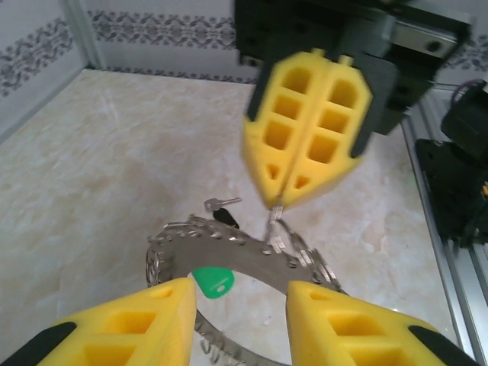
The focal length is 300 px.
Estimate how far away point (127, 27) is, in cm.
70.2
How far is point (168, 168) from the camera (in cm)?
48.3
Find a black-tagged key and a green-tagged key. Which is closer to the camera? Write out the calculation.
Black-tagged key: at (223, 215), depth ≈ 41.4 cm
Green-tagged key: at (214, 280), depth ≈ 13.9 cm
Comparison: 13.9 < 41.4
Closer to the camera: green-tagged key
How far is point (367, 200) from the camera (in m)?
0.431
